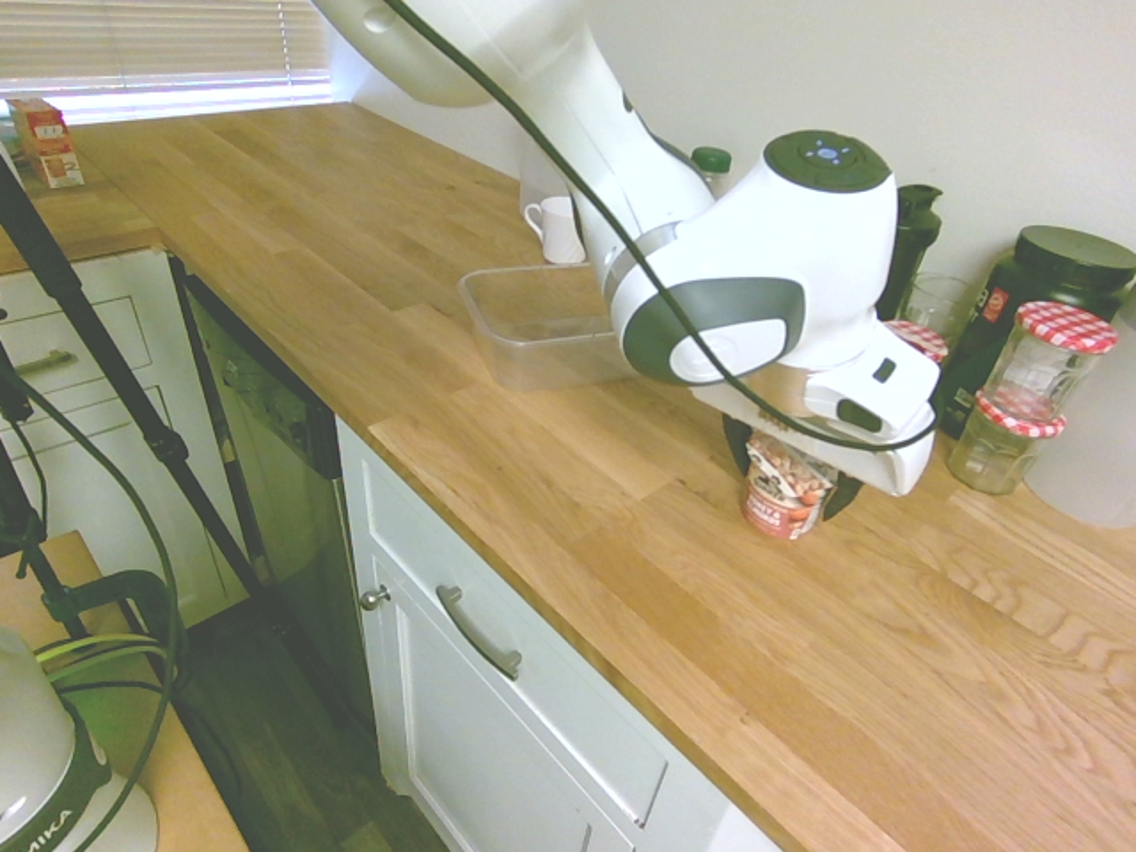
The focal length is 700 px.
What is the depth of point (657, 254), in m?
0.40
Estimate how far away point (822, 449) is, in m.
0.54
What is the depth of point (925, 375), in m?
0.47
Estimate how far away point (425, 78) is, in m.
0.28
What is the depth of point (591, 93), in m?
0.40
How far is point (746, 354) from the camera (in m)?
0.41
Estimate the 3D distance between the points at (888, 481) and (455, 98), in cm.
39.9
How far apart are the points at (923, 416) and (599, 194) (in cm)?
26.6
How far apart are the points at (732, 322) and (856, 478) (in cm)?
23.1
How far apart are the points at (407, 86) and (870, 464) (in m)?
0.40
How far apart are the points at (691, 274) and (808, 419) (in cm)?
19.8
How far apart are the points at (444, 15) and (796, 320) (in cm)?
24.8
